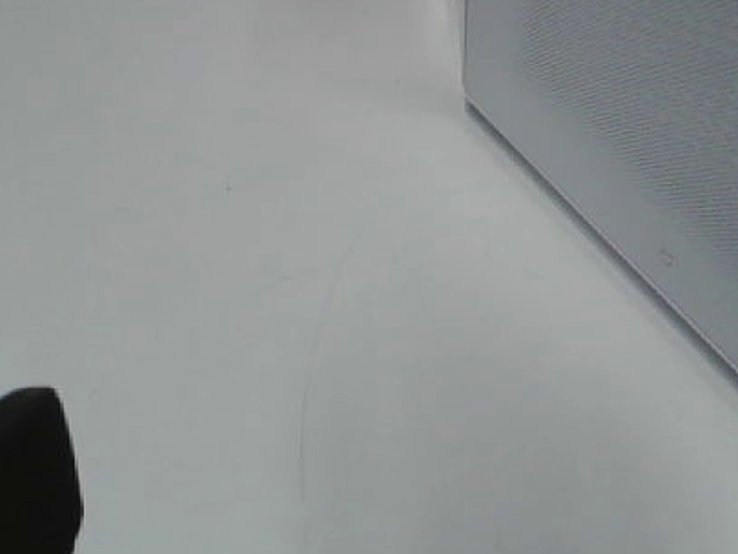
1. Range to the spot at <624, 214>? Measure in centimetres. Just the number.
42.3
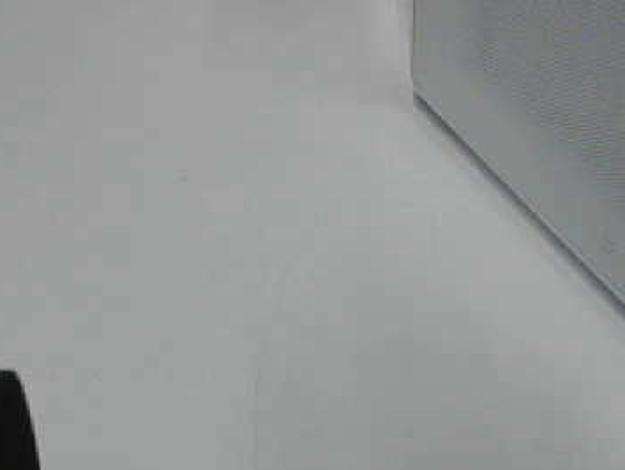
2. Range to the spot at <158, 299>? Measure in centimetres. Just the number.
43.1
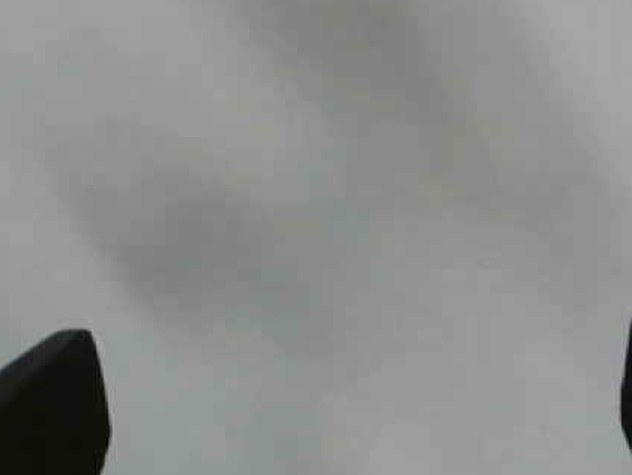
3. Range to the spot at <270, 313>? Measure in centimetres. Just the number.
22.4
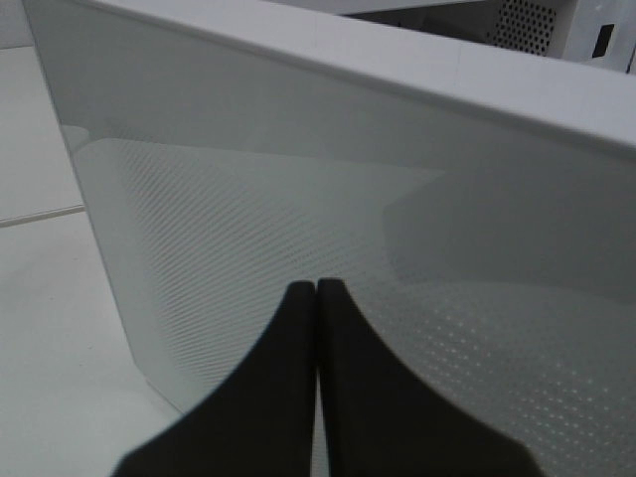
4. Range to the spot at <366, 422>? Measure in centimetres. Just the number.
6.4
